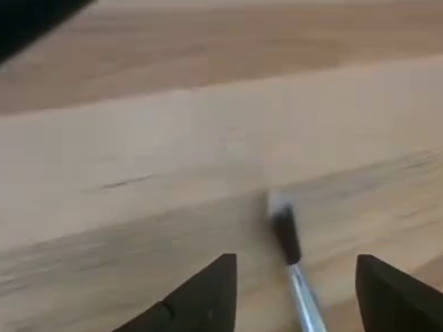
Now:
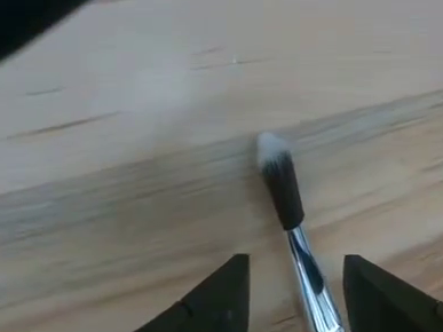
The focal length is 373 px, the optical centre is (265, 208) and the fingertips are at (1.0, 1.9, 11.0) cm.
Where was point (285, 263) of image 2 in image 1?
[286, 294]
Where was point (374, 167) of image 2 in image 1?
[357, 216]
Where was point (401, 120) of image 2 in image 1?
[378, 179]
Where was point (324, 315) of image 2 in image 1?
out of view
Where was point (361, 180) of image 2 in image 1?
[346, 226]
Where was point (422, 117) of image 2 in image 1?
[395, 176]
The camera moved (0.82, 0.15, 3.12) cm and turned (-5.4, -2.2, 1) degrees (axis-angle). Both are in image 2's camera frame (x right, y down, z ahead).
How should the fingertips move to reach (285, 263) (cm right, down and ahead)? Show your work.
In image 1: (286, 294)
Lens distortion: small
Without the rotation = (286, 294) rotated by (5.4, 2.2, -1) degrees = (301, 257)
Parallax in x = 301 − 285 = 16 px
Pixels from centre = 301 − 265 = 36 px
Depth = (focal length × move right − pixels from centre × move ahead) ÷ parallax = (373 × 0.82 − 36 × 3.12) ÷ 16 = (305.86 − 112.32) ÷ 16 = 193.54 ÷ 16 = 12.1 cm
Right of the camera = (x − centre x) × depth ÷ focal length = (285 − 265) × 12.1 ÷ 373 = 0.6 cm
Down from the camera = (y − centre y) × depth ÷ focal length = (263 − 208) × 12.1 ÷ 373 = 1.8 cm
From the fingertips = (right, down, depth) − fingertips = (0.6, 1.8, 12.1) − (1.0, 1.9, 11.0) = (-0.4, -0.1, 1.1) cm
Would closing now pinch that exact spot? maybe
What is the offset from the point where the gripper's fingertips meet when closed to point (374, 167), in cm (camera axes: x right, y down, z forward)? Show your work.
In image 1: (357, 216)
Lens distortion: small
Without the rotation = (357, 216) rotated by (5.4, 2.2, -1) degrees = (372, 179)
Parallax in y = 179 − 167 = 12 px
Pixels from centre = 179 − 208 = -29 px
Depth = (focal length × move down − pixels from centre × move ahead) ÷ parallax = (373 × 0.15 − (-29) × 3.12) ÷ 12 = (55.95 − (-90.48)) ÷ 12 = 146.43 ÷ 12 = 12.2 cm
Right of the camera = (x − centre x) × depth ÷ focal length = (374 − 265) × 12.2 ÷ 373 = 3.6 cm
Down from the camera = (y − centre y) × depth ÷ focal length = (167 − 208) × 12.2 ÷ 373 = -1.3 cm
From the fingertips = (right, down, depth) − fingertips = (3.6, -1.3, 12.2) − (1.0, 1.9, 11.0) = (2.6, -3.2, 1.2) cm
Would closing now pinch that exact spot? no
